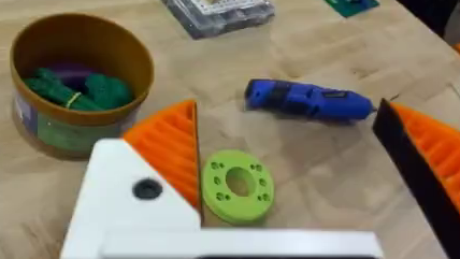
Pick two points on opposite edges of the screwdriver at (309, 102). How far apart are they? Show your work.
True size: about 4.8 cm
Endpoints: (307, 116), (312, 85)
Size in the image = sqrt((312 - 307)^2 + (116 - 85)^2) = 31 px
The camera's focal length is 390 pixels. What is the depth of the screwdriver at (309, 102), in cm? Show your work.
Distance from the camera = focal length * true size / size in the image = 390 * 4.8 / 31 = 60.4 cm
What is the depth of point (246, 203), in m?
0.45
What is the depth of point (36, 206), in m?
0.39
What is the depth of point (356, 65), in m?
0.77
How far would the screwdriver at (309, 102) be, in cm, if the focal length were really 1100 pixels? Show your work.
Distance from the camera = focal length * true size / size in the image = 1100 * 4.8 / 31 = 170.3 cm
